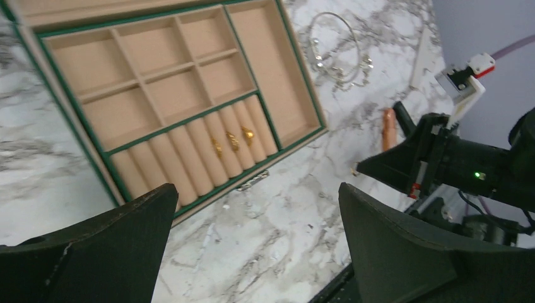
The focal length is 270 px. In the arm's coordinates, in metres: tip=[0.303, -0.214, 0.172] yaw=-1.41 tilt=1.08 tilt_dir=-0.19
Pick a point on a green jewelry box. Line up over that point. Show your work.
Green jewelry box: pixel (177, 78)
Where the gripper would land: (195, 187)
Offset right in the picture ≈ -0.017 m
Offset up in the picture ≈ 0.095 m
Picture right, in the arm's axes = (cos(yaw), sin(yaw)) = (cos(-1.41), sin(-1.41)) = (0.160, -0.987)
Picture up, in the arm's axes = (-sin(yaw), cos(yaw)) = (0.987, 0.160)
Move = offset right * picture right + offset up * picture up = -0.017 * (0.160, -0.987) + 0.095 * (0.987, 0.160) = (0.091, 0.032) m
New position = tip + move = (0.303, -0.214) + (0.091, 0.032) = (0.394, -0.182) m
Length of the move = sqrt(0.091^2 + 0.032^2) = 0.096 m
Lined up to begin with (within 0.02 m)? 0.096 >= 0.02, so no
